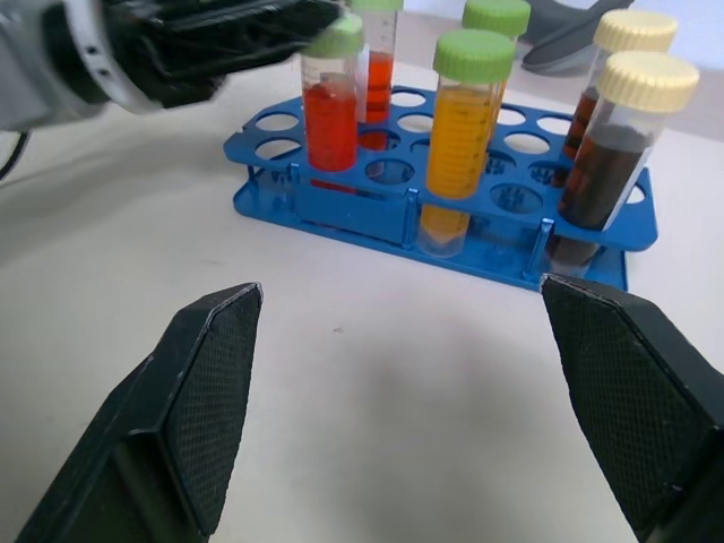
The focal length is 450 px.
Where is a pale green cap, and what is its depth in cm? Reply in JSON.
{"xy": [473, 57], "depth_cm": 19.3}
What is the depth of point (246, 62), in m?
0.195
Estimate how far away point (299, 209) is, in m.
0.273
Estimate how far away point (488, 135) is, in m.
0.223
